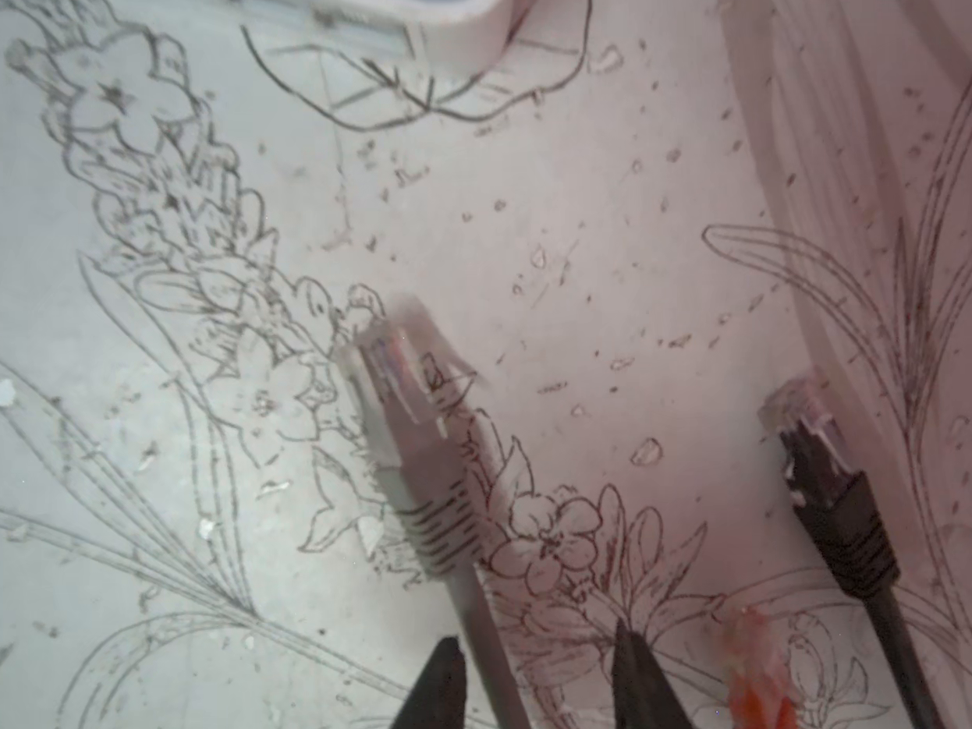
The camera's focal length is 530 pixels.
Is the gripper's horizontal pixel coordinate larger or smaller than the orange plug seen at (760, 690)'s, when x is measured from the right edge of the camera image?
larger
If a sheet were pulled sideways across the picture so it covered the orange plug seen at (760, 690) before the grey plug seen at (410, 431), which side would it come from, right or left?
right
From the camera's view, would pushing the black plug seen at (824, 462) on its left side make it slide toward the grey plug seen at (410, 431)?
no
